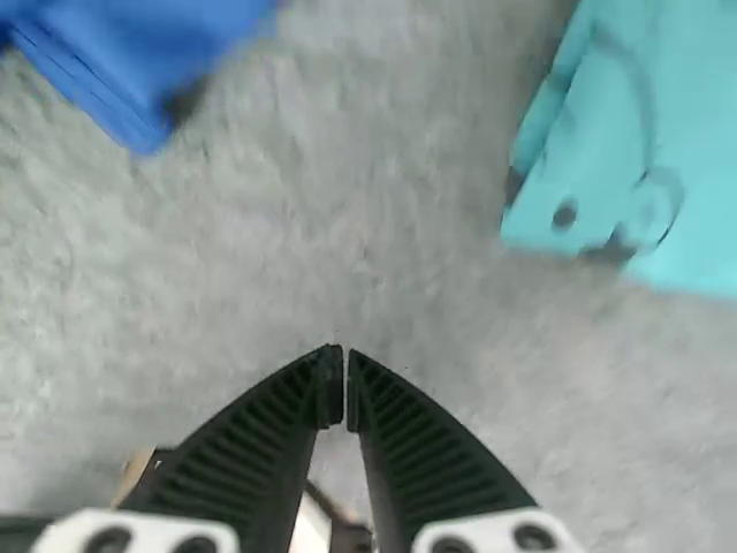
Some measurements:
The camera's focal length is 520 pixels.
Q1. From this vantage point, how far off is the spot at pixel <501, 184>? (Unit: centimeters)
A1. About 20.2 centimeters

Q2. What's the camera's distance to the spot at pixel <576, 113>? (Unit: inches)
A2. About 6.6 inches

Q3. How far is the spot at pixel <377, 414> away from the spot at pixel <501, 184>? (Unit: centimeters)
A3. About 12.3 centimeters

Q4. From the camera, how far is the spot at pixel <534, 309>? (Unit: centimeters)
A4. About 22.6 centimeters

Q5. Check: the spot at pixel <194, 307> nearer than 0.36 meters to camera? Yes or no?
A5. Yes

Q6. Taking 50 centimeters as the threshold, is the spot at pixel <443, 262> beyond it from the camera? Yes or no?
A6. No

